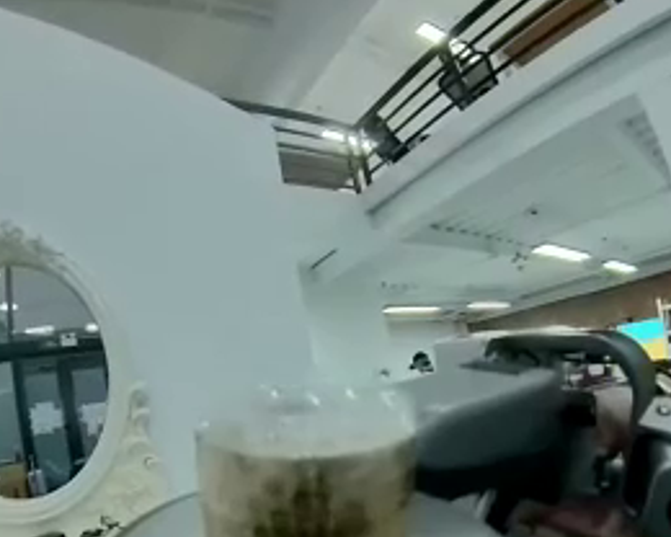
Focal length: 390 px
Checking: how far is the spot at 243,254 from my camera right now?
1.12 m

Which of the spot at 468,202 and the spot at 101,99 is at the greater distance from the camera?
The spot at 468,202

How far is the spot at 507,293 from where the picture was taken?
5.08 m

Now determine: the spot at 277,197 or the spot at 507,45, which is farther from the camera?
The spot at 507,45

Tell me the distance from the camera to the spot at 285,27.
3.78 m

